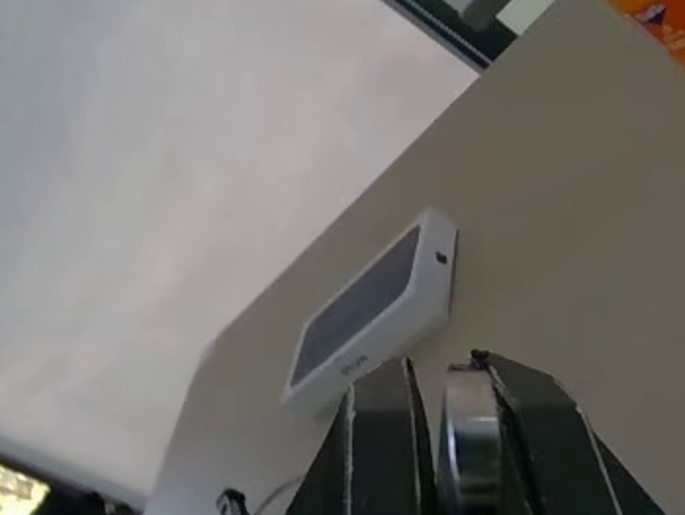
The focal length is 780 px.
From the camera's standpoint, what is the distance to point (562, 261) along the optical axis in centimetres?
44.1

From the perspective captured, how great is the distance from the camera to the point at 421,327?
52.6cm

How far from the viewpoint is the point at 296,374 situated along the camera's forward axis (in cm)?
62.5

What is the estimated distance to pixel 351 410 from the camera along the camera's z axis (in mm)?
79

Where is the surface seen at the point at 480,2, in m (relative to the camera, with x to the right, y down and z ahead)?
(0.149, -0.272, 0.842)

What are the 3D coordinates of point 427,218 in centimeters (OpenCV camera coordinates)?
(6.3, -2.8, 56.4)

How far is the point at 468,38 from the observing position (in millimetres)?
864

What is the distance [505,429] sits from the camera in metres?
0.074

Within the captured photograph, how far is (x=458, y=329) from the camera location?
501mm

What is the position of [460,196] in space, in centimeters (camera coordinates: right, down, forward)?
(9.3, -4.7, 60.5)

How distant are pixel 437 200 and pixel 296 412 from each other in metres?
0.221

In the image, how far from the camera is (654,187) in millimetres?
405

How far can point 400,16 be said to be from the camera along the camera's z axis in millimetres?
903

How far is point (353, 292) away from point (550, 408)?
53.7cm
